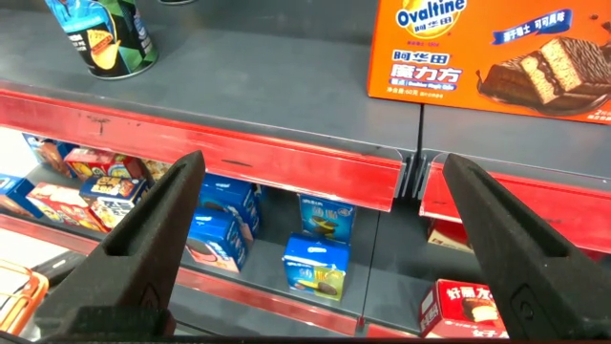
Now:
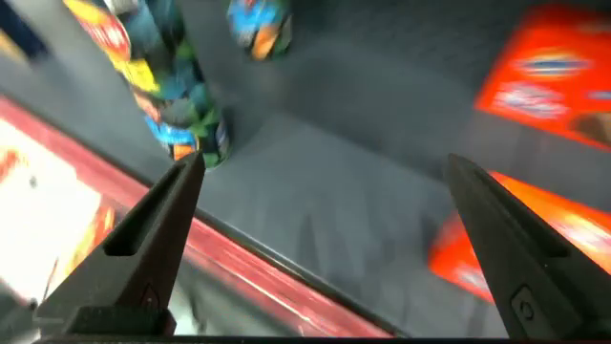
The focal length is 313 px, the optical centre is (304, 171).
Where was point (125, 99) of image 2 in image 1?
[35, 44]
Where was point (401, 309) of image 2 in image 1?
[349, 126]
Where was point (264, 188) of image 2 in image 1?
[195, 76]
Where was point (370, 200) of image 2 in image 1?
[302, 65]
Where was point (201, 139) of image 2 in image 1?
[117, 18]
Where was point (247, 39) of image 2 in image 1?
out of view
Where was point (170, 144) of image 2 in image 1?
[82, 31]
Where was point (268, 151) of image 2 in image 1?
[195, 53]
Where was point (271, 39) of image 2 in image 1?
out of view
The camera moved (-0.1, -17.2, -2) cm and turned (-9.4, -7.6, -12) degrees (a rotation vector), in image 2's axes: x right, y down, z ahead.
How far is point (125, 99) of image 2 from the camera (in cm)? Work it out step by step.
In image 1: (35, 44)
Lens distortion: small
Without the rotation = (35, 44) rotated by (9.4, 7.6, 12) degrees = (115, -55)
Shift in y = -55 - 99 = -154 px
Pixels from centre = -55 - 171 = -226 px
Depth = (focal length · move down - pixels from centre · move ahead) / shift = (313 · (-17.2) - (-226) · (-2)) / (-154) = (-5383.6 - 452) / (-154) = -5835.6 / (-154) = 37.9 cm
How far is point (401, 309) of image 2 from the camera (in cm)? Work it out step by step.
In image 1: (349, 126)
Lens distortion: small
Without the rotation = (349, 126) rotated by (9.4, 7.6, 12) degrees = (409, 86)
Shift in y = 86 - 309 = -223 px
Pixels from centre = 86 - 171 = -85 px
Depth = (focal length · move down - pixels from centre · move ahead) / shift = (313 · (-17.2) - (-85) · (-2)) / (-223) = (-5383.6 - 170) / (-223) = -5553.6 / (-223) = 24.9 cm
